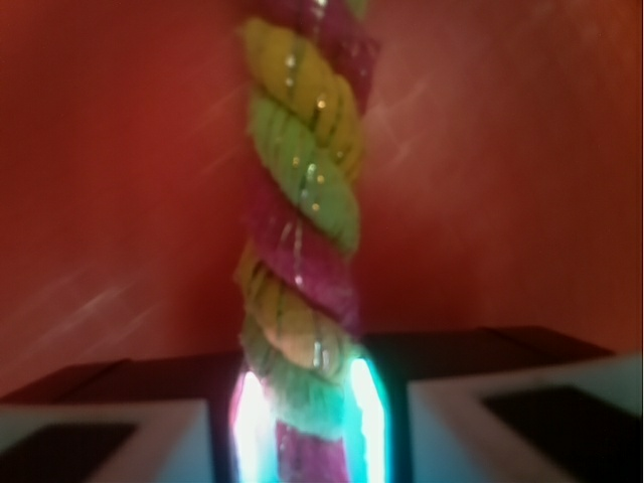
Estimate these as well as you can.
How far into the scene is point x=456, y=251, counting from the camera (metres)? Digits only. 0.082
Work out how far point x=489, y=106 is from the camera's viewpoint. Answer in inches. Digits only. 2.9
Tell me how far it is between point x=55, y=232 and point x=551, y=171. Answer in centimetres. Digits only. 12.5
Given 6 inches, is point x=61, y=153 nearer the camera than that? yes
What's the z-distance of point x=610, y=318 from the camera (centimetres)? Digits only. 8.6
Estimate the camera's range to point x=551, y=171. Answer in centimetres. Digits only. 7.9
